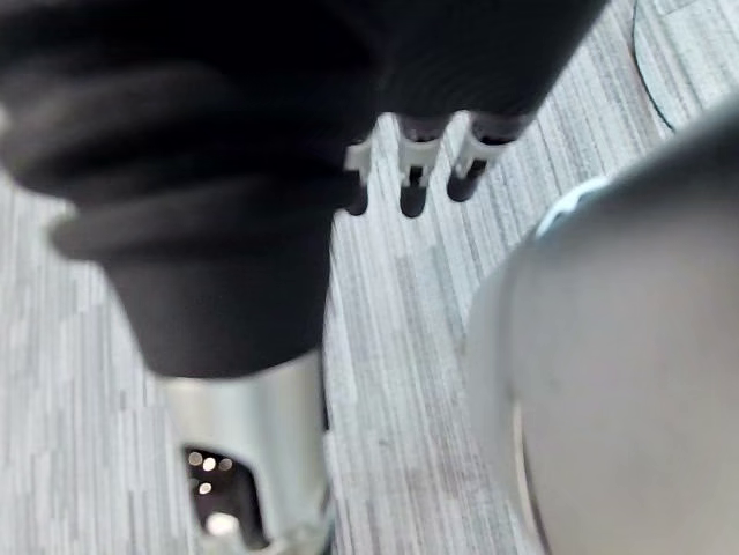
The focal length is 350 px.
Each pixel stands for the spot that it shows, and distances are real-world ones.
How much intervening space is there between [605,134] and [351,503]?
0.735 m

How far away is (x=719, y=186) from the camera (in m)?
0.104

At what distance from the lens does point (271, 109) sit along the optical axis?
0.042 metres

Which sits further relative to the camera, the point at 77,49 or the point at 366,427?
the point at 366,427

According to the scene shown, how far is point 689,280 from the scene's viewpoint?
110mm

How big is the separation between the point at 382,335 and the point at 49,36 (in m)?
0.633

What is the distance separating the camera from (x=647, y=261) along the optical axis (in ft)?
0.406

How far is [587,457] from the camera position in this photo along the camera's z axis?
15.1 centimetres

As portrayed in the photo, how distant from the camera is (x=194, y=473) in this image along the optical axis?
0.066 m

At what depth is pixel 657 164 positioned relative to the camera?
0.437 feet

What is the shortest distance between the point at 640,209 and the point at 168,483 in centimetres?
110.8

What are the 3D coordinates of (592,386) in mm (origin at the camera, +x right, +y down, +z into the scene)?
(97, 40, 145)

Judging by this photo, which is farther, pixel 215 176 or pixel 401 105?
pixel 401 105

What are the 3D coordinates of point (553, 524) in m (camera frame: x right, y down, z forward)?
(0.100, 0.121, 0.178)

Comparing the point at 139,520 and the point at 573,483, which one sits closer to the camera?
the point at 573,483

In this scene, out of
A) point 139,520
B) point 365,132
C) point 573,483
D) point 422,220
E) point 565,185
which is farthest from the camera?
point 139,520

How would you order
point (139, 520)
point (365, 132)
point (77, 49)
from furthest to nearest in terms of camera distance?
point (139, 520) > point (365, 132) > point (77, 49)

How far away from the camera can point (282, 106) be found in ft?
0.138

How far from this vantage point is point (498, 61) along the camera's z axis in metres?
0.060

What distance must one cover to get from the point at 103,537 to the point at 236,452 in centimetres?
139.0

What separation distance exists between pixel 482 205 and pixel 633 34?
12.82 inches

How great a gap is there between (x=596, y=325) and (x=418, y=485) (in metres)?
0.529

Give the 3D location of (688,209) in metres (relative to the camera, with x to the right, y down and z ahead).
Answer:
(0.107, -0.026, 0.112)
